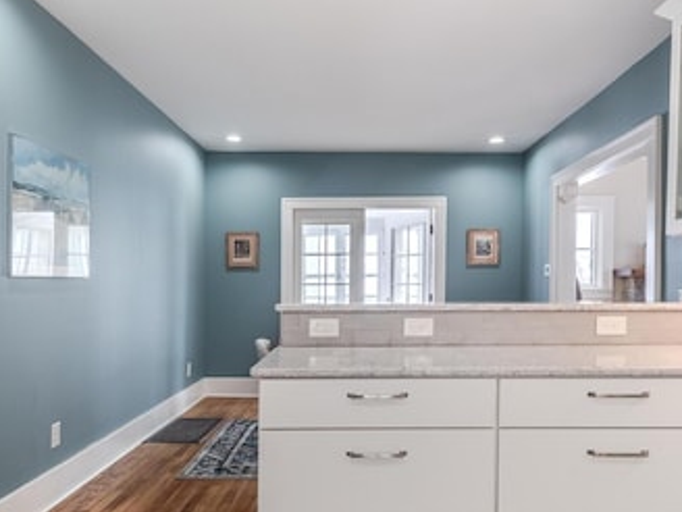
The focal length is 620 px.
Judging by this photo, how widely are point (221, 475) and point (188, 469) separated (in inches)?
10.1

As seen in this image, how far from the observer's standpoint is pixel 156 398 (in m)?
4.90

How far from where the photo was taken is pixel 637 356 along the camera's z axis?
2.03m

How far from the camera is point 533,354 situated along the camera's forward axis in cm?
210

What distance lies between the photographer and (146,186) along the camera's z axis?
4.79 m

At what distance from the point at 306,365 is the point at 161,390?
3.33m

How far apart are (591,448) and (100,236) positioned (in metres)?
3.13

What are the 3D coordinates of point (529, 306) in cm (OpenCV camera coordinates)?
(74, 20, 235)

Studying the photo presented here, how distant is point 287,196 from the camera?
6.35 meters

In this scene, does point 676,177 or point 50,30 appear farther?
point 50,30

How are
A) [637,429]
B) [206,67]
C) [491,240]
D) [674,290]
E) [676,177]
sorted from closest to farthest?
[637,429] → [676,177] → [674,290] → [206,67] → [491,240]

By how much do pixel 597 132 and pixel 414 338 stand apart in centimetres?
251

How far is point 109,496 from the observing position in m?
3.37

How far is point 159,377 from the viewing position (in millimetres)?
4980

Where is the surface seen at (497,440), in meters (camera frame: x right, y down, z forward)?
(0.49, 0.57, 1.85)

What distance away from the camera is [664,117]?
307 centimetres

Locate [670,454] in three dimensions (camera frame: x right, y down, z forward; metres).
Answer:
(1.03, 0.62, 1.77)

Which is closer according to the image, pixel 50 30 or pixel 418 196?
pixel 50 30

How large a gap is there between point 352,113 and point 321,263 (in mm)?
1892

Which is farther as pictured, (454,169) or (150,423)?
(454,169)

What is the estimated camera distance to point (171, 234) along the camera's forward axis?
211 inches

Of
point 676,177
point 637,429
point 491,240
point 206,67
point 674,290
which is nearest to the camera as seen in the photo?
point 637,429

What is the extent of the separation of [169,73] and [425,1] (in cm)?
193
